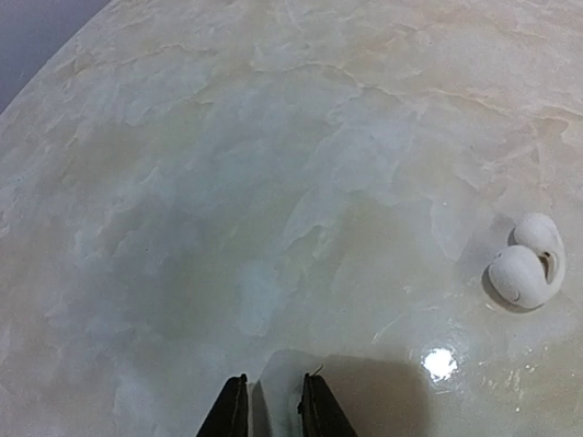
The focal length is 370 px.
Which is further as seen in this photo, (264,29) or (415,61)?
(264,29)

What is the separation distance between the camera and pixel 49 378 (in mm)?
124

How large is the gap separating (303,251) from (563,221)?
0.088m

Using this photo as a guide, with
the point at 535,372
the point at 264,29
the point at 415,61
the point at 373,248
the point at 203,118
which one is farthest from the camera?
the point at 264,29

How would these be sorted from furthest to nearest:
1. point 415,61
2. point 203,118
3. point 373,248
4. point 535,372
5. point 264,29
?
1. point 264,29
2. point 203,118
3. point 415,61
4. point 373,248
5. point 535,372

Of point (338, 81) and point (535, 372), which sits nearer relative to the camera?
point (535, 372)

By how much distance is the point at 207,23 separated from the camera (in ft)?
0.676

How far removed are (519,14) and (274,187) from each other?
149mm

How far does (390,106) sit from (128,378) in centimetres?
14.1

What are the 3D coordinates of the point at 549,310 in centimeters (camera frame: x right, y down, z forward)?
(7.6, 2.8, 9.0)

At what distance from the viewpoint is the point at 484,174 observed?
114 mm

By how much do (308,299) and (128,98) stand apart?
6.19 inches

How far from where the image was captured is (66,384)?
0.397 feet

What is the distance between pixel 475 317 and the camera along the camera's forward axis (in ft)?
0.317

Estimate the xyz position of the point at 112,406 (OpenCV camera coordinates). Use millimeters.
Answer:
(-63, 69, 113)

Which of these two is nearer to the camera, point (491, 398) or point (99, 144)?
point (491, 398)

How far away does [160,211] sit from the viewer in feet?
0.480

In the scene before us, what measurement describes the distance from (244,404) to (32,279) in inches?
5.21

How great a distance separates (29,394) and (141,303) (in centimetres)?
7.5

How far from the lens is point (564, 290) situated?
91 mm

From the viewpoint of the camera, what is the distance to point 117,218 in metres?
0.152

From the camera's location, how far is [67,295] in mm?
141

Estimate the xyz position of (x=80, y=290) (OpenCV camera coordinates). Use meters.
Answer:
(-0.089, 0.032, 0.140)
